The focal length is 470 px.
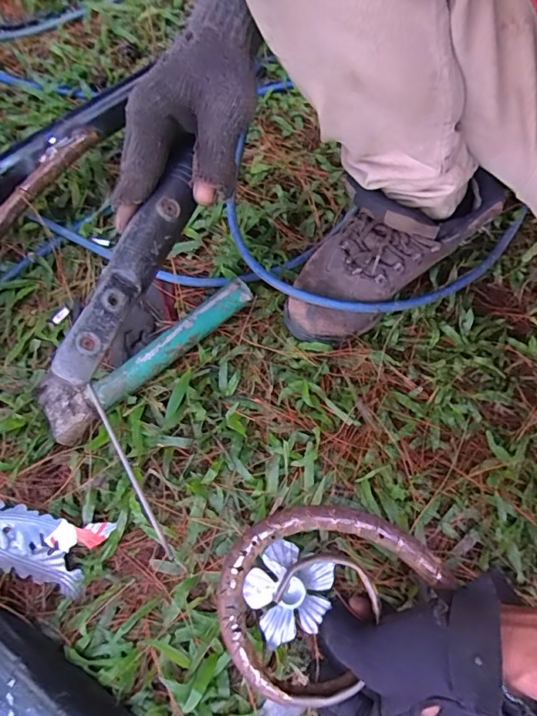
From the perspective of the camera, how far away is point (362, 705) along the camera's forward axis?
0.347 metres

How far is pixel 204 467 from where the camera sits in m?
0.495

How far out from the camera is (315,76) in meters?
0.326

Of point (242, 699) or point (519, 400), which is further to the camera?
point (519, 400)

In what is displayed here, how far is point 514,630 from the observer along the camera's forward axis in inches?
11.61

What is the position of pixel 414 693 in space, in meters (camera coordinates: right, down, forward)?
(0.091, 0.210, 0.299)

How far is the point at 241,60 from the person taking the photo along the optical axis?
0.331m

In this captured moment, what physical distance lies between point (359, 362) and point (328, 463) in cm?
11.7

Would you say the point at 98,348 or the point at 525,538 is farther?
the point at 525,538

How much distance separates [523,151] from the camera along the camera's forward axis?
380 millimetres

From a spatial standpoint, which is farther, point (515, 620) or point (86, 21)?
point (86, 21)

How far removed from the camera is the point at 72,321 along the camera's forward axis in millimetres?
546

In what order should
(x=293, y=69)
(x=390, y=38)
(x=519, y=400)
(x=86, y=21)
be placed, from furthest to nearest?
(x=86, y=21) > (x=519, y=400) > (x=293, y=69) > (x=390, y=38)

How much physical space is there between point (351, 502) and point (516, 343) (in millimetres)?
260

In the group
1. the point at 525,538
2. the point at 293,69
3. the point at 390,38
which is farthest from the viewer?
the point at 525,538

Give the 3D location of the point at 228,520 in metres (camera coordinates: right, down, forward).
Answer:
(-0.040, 0.160, 0.465)

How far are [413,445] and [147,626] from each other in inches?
12.42

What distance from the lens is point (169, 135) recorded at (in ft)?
1.098

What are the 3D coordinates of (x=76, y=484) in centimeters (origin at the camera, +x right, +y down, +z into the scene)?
(-19.1, 12.6, 46.5)

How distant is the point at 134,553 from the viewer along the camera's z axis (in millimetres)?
463

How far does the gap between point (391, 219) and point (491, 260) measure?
20.2 cm

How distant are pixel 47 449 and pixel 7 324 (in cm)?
15.8

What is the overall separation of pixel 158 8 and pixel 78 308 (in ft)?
1.655
